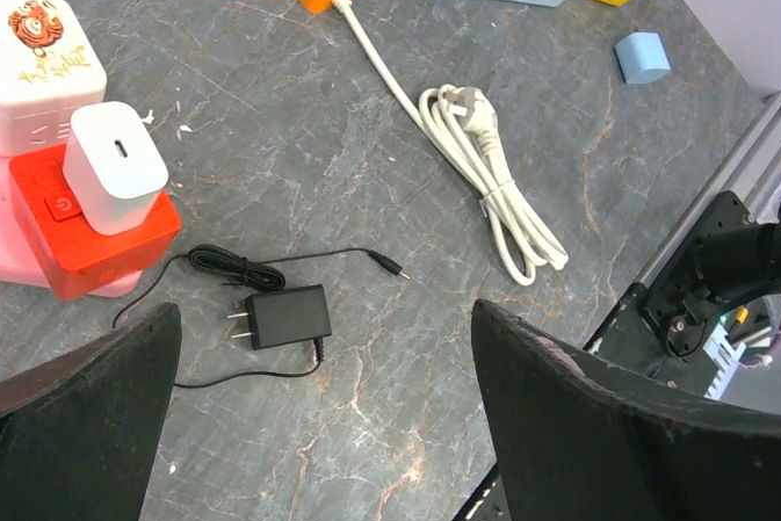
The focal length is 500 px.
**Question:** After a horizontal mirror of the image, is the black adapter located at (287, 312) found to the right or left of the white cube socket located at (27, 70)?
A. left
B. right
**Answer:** A

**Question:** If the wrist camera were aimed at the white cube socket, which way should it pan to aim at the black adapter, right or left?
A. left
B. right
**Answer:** B

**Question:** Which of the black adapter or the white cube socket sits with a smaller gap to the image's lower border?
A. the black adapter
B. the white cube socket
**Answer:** A

